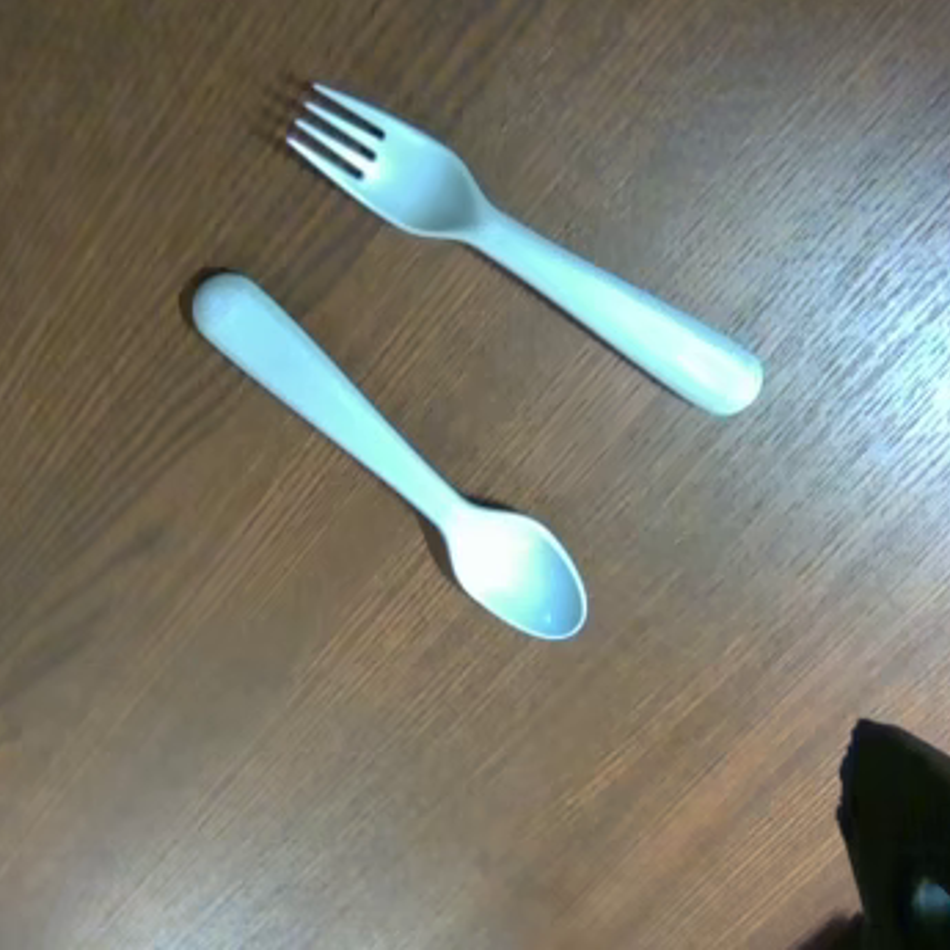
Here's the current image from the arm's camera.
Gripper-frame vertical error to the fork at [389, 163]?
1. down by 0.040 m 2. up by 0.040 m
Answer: 2
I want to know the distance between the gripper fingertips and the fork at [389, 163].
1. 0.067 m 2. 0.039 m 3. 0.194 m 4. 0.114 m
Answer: 3
